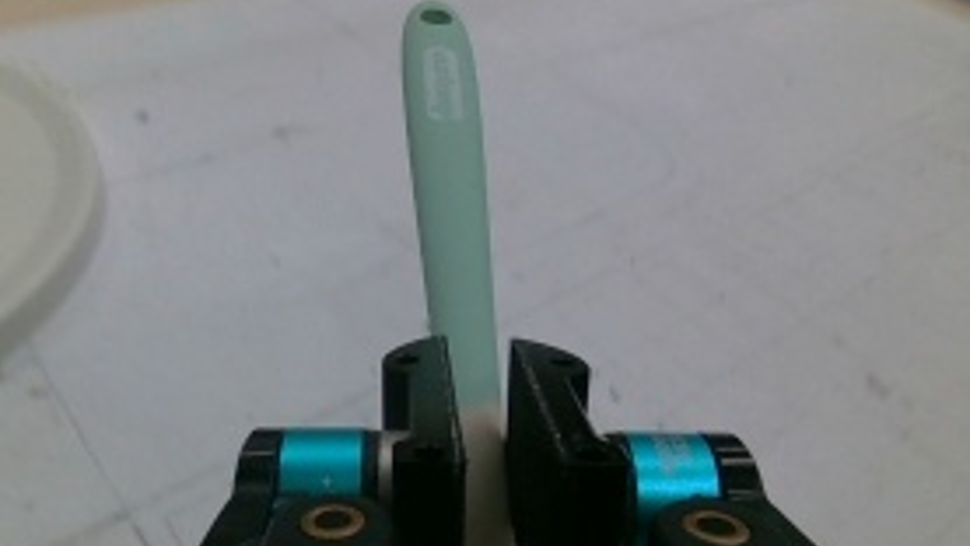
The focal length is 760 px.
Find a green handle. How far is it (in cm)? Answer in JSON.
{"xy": [439, 78], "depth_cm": 15.9}
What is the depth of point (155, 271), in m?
0.240
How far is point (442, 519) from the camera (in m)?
0.080
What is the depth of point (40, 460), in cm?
18.9
